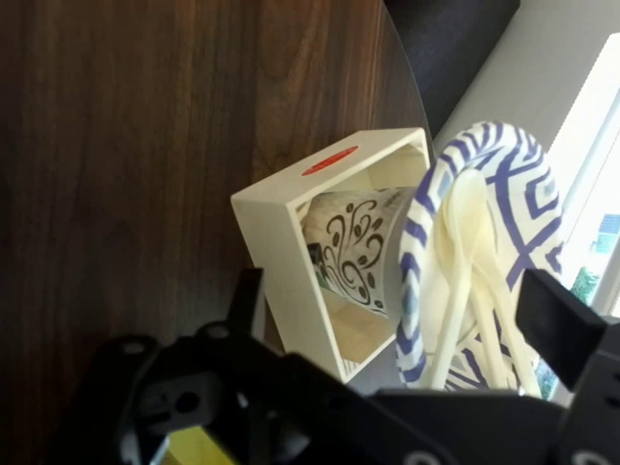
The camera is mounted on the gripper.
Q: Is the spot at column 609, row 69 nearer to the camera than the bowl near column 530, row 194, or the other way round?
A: the bowl near column 530, row 194
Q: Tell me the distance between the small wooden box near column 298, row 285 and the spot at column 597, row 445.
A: about 235 mm
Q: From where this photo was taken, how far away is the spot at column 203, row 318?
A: about 314 mm
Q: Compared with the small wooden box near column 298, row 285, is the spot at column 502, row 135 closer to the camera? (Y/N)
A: Y
